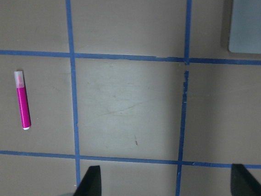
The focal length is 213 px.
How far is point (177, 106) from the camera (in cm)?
45.6
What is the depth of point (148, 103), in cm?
45.4
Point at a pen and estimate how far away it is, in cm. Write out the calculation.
Location: (22, 100)
Endpoints: (18, 70), (27, 129)
Span in pixels = sqrt((27 - 18)^2 + (129 - 70)^2) = 60 px
Actual span ≈ 13.1 cm
Depth = focal length * actual span / span in pixels = 213 * 13.1 / 60 = 46.5 cm
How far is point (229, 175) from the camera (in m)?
0.505
